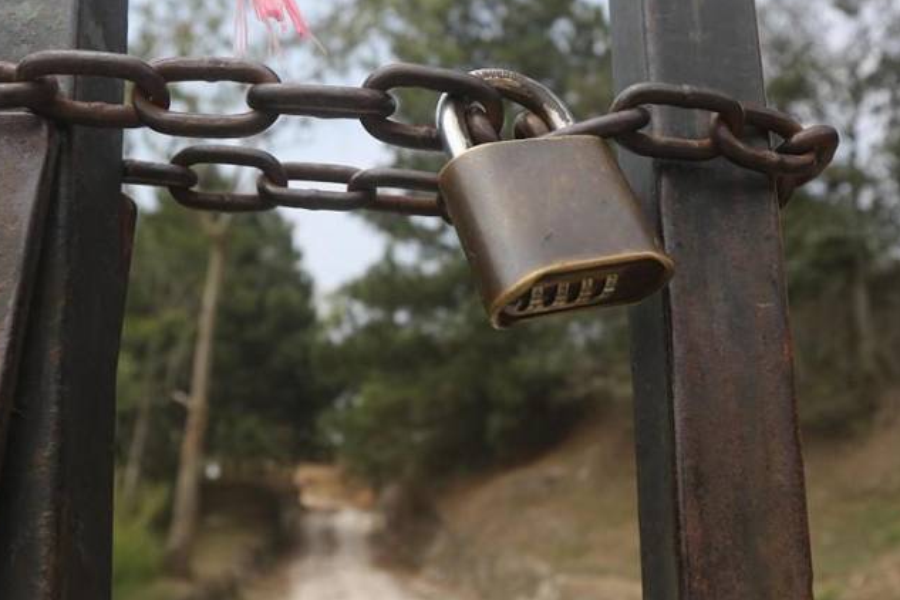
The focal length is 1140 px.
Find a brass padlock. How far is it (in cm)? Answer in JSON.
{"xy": [545, 213], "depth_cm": 30.4}
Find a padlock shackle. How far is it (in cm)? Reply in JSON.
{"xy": [509, 90], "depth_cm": 34.1}
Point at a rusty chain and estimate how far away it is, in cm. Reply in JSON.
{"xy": [340, 100], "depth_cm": 31.6}
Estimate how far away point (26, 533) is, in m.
0.288
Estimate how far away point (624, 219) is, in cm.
30.4
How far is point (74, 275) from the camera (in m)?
0.305
